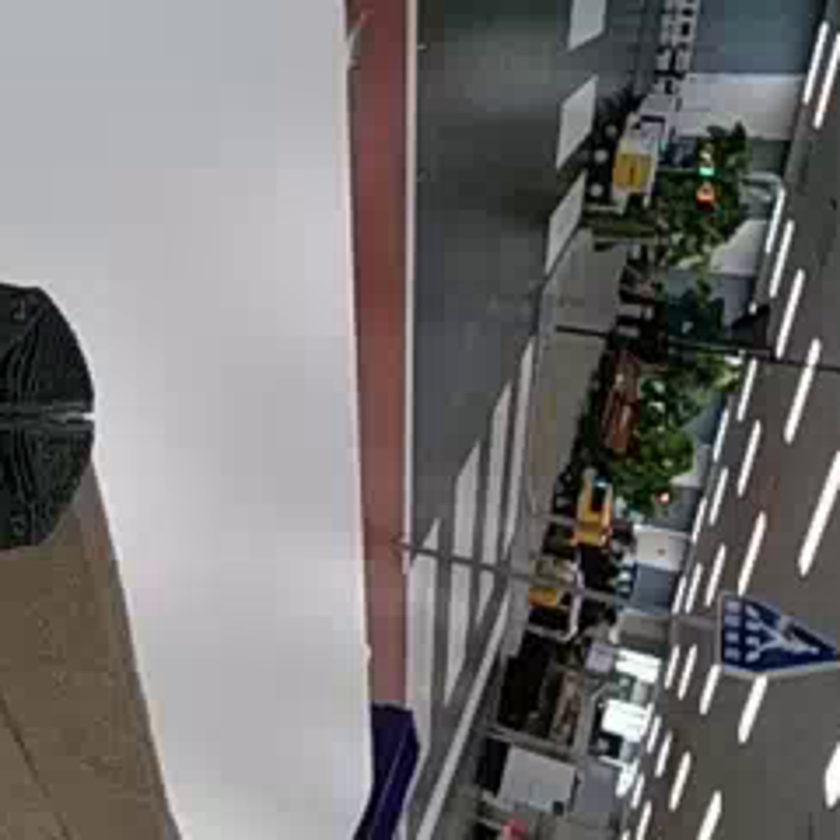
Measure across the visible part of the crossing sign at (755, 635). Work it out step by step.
Physical size ≈ 45.3 cm
Edges: (719, 635), (820, 635)
Apparent size = 820 - 719 = 101 px
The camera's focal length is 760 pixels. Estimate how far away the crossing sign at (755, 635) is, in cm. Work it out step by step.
Distance from the camera = focal length * physical size / apparent size = 760 * 45.3 / 101 = 340.9 cm
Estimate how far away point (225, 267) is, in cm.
49.5
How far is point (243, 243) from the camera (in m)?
0.509
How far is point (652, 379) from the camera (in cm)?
1256.7
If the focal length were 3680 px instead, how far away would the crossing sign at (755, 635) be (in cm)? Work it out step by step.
Distance from the camera = focal length * physical size / apparent size = 3680 * 45.3 / 101 = 1650.5 cm
